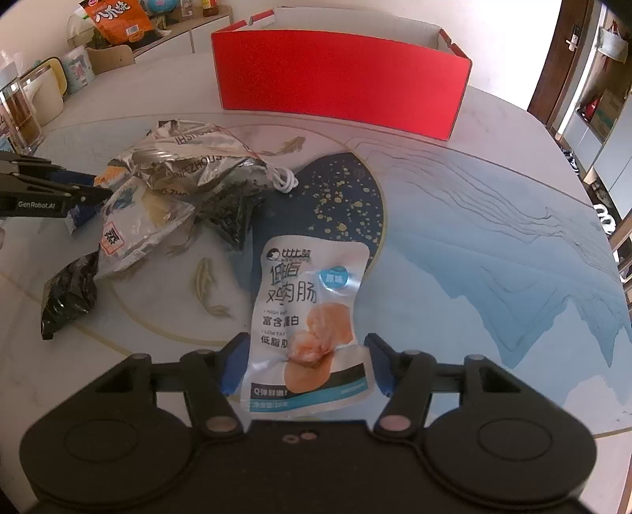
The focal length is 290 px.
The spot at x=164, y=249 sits 205 millimeters from the camera.
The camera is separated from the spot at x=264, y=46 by 240 millimeters.
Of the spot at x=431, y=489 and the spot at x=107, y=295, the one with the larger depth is the spot at x=107, y=295.
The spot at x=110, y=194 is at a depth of 213 millimeters.
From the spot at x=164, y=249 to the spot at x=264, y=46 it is 233 millimeters.
